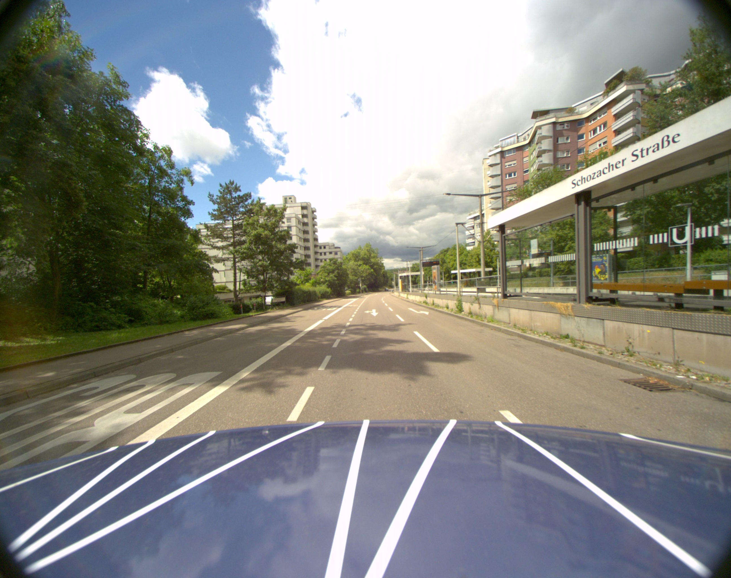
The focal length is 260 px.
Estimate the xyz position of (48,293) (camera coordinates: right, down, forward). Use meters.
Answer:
(-14.33, 0.06, 11.54)

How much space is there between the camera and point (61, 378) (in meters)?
5.15

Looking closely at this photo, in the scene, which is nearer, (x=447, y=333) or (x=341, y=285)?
(x=447, y=333)

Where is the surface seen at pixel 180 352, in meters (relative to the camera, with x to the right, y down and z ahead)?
(-5.39, 1.77, 7.45)

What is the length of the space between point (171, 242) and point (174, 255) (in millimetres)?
1685

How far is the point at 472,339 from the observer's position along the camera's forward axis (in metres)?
8.08

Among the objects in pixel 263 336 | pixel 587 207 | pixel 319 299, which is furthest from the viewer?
pixel 319 299

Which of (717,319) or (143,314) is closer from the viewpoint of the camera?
(717,319)

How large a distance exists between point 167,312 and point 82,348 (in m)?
8.13

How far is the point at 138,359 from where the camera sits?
257 inches

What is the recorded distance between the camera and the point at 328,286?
1804 inches

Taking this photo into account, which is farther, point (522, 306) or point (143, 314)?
point (143, 314)

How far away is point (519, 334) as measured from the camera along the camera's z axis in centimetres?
789

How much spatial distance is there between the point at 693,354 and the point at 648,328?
697 millimetres

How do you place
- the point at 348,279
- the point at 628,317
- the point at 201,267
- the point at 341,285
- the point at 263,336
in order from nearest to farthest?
the point at 628,317 → the point at 263,336 → the point at 201,267 → the point at 341,285 → the point at 348,279

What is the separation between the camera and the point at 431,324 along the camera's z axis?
11.6 m

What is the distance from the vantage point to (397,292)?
52040 millimetres

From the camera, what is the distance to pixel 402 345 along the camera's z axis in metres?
7.57

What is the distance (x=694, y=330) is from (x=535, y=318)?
3682 millimetres

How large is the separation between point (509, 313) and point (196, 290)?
2947cm

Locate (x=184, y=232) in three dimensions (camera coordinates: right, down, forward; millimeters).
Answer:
(-13532, -4343, 18989)

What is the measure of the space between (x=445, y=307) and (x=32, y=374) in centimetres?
1624

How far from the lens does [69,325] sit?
1071cm
